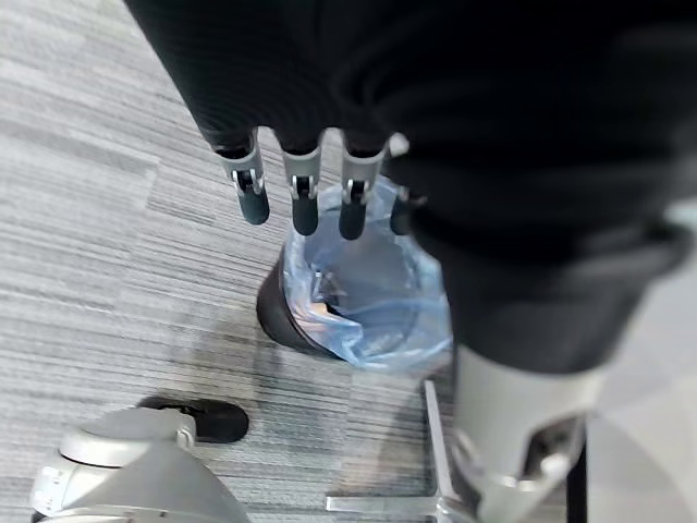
(1) Judging by depth only, is point (102, 257) nearer to the viewer than point (574, 314)?
Solution: No
(2) Where along the depth axis is point (445, 275), counting from the camera (centimetres)? No need to be exact. Spell it out.
Solution: Seven centimetres
(3) Checking: how far is point (346, 387) from my camera right now (centimetres)? No need to be exact. Spell it out.
Solution: Sixty-four centimetres
(4) What distance separates point (27, 433) from point (235, 323) (centimetres)? No need to be exact. Spell it out.
Solution: Thirty-one centimetres
(5) Tell me how far into the scene point (37, 314) sits, measured from the camera. I need it in centimetres. No need to be exact. Spell it out.
Solution: Forty-nine centimetres
(6) Depth of point (27, 433) from the viewer (centimetres)? No need to be exact. Spell it out.
Solution: Forty-seven centimetres
(7) Work out how far point (235, 323) is from the camera's viewpoint. I need it in centimetres. No need to be exact. Spell it out.
Solution: Fifty-nine centimetres
